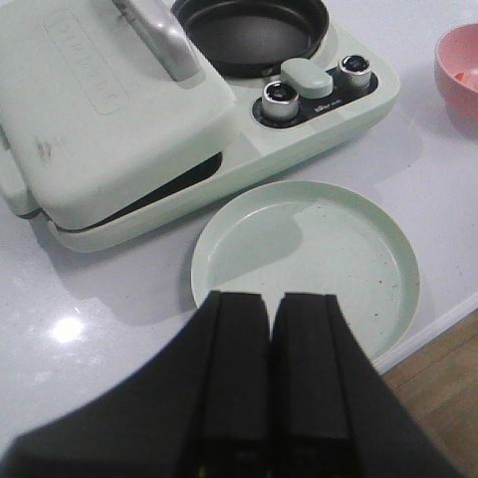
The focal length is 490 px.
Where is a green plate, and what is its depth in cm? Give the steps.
Location: (289, 236)
Edge pixels: (206, 226), (418, 292)
Apparent size = sqrt((418 - 206)^2 + (292 - 226)^2) = 222 px
Real size ≈ 18.4 cm
Distance = focal length * real size / apparent size = 490 * 18.4 / 222 = 40.6 cm
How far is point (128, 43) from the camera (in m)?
0.409
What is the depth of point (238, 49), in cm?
51.6
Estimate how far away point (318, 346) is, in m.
0.093
